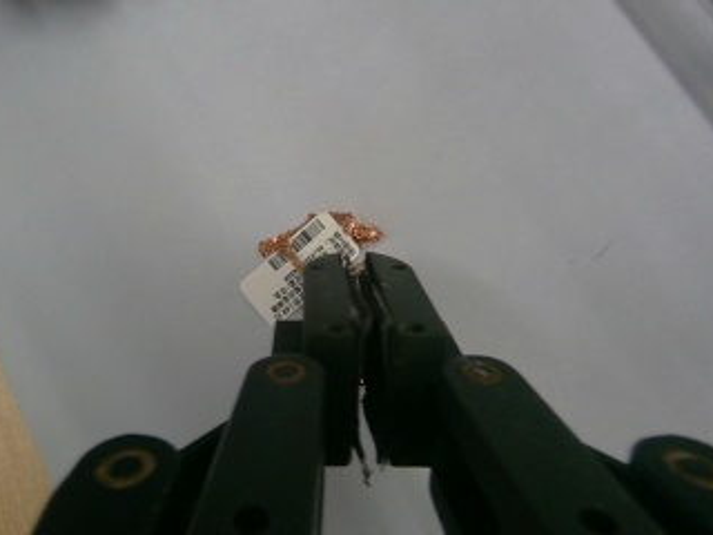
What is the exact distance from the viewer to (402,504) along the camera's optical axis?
11.1cm

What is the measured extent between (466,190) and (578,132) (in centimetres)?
3.5

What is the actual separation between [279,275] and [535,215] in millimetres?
70

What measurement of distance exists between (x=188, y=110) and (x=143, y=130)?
0.045 ft

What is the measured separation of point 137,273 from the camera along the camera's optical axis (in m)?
0.125

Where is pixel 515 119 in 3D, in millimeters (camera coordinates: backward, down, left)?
(-136, -40, -43)

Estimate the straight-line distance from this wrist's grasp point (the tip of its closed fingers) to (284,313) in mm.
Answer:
22

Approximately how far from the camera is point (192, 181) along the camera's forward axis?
0.424ft

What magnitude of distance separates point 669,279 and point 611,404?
3.6 cm

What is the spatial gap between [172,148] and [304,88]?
0.040 metres

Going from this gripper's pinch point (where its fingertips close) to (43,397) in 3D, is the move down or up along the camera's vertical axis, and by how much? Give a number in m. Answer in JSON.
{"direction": "down", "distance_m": 0.028}

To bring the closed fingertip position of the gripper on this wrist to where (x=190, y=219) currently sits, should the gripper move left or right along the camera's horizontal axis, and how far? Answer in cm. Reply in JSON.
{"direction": "left", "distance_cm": 4.4}

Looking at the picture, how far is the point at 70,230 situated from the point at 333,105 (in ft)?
0.262

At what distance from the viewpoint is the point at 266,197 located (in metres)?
0.130

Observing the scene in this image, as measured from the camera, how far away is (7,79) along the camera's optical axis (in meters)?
0.130

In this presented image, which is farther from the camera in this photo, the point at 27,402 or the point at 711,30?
the point at 711,30

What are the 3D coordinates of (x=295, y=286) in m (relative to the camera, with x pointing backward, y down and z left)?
(-0.126, 0.005, 0.016)

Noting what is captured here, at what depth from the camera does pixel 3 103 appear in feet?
0.423

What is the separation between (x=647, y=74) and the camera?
0.140 m

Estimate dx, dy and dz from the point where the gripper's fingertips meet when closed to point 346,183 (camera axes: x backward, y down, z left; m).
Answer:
(-0.019, -0.029, 0.002)

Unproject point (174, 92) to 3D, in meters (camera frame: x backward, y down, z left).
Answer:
(-0.132, -0.049, 0.051)

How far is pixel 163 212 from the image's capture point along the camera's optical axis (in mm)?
127

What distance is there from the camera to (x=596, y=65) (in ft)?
0.457
